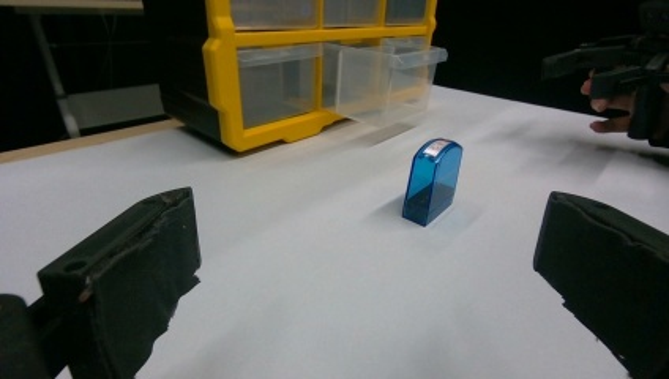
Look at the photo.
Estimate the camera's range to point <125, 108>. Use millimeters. 1599 millimeters.
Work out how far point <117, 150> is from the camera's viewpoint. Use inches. 14.2 inches.
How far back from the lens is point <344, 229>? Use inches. 10.1 inches.
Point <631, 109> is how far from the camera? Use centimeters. 38.3 centimeters.
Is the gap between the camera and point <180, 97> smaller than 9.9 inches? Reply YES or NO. NO.
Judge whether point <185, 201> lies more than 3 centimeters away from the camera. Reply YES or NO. YES.
